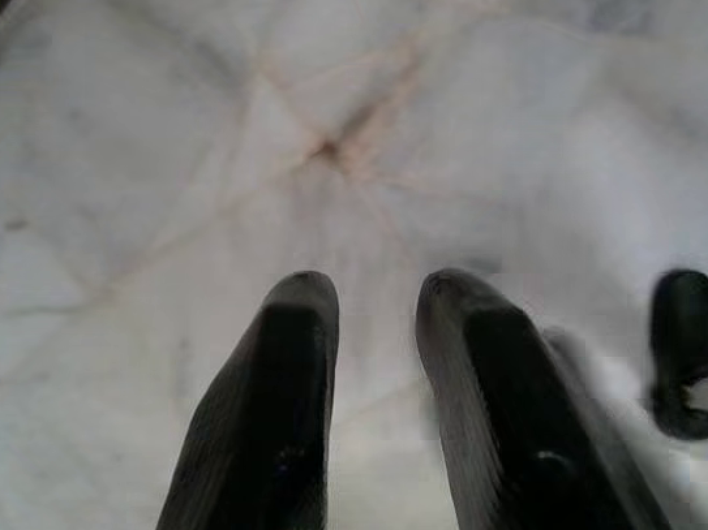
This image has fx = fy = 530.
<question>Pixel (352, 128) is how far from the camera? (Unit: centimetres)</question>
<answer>66.9 cm</answer>
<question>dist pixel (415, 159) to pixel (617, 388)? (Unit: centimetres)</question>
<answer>36.4 cm</answer>
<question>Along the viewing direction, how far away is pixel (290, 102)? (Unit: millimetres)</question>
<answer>682 mm</answer>
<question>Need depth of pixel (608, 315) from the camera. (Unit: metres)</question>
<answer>0.633 m</answer>
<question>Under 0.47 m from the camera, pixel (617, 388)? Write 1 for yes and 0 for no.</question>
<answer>0</answer>
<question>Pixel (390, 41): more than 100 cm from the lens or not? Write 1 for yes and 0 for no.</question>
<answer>0</answer>
